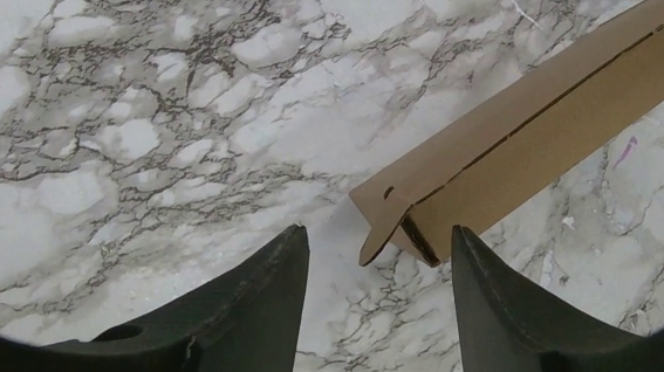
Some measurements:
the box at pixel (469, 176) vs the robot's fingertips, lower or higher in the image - Higher
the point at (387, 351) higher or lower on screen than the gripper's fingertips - Lower
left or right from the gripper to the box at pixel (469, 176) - Right
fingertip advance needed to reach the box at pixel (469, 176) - 0.03 metres
